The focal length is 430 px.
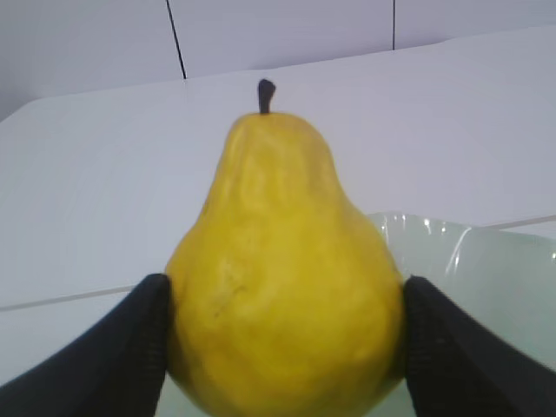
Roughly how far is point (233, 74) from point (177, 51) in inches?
4.21

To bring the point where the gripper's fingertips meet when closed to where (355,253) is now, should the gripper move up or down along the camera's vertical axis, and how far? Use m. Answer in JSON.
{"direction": "up", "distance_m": 0.018}

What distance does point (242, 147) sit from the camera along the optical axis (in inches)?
4.02

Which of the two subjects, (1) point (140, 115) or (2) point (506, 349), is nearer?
(2) point (506, 349)

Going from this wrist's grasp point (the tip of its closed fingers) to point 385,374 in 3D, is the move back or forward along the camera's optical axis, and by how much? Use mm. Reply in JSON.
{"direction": "back", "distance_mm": 24}

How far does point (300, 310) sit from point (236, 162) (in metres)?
0.04

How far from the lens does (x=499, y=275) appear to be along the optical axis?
0.644 feet

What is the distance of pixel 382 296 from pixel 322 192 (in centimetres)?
2.7

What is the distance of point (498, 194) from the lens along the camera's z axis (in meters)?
0.33

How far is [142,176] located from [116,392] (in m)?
0.38

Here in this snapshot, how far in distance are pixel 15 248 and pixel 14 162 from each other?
220mm

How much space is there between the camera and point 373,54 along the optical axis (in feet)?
2.55

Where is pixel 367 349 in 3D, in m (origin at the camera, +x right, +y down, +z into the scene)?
(0.019, 0.033, 0.091)

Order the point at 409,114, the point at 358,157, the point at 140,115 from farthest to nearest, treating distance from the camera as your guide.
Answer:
the point at 140,115 > the point at 409,114 > the point at 358,157

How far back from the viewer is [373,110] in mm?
525

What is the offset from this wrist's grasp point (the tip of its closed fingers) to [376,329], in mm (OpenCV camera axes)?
(19, -2, -28)

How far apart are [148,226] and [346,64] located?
1.684 ft

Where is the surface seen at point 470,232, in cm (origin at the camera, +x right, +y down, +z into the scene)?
(9.6, 1.9, 21.4)

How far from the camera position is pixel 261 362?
87mm

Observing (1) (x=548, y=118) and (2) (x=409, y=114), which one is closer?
(1) (x=548, y=118)

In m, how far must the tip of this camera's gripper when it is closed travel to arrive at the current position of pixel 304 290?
0.03

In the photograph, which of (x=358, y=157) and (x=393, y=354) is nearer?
(x=393, y=354)

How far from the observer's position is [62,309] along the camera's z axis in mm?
271

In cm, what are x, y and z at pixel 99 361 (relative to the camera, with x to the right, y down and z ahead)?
(-3.2, 3.0, 7.8)

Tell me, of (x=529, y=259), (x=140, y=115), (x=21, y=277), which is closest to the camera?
(x=529, y=259)

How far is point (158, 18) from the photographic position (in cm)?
74.3

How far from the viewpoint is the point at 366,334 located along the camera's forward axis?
3.58 inches
